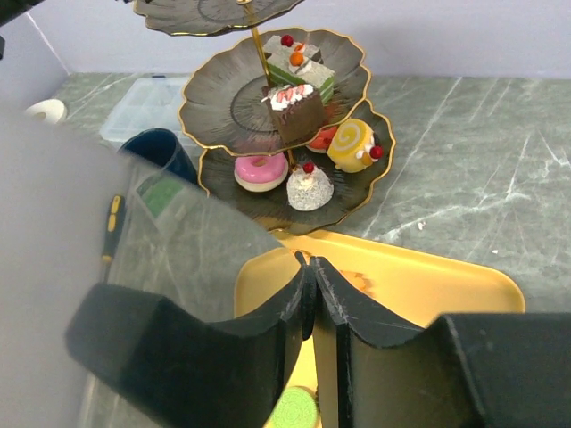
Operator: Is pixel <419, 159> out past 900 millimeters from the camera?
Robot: No
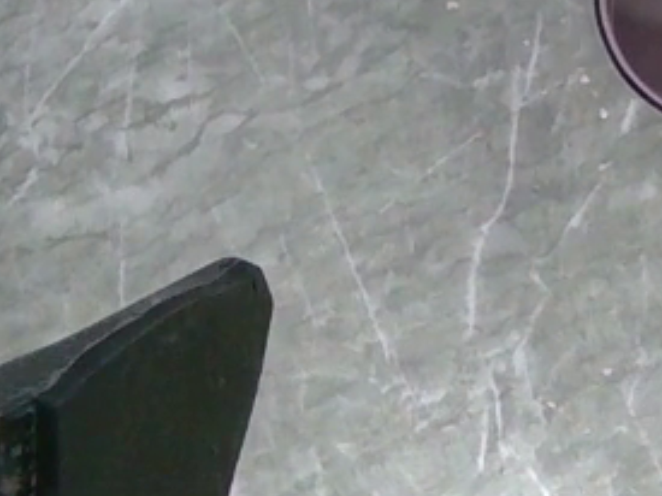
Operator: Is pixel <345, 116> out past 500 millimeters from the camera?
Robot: No
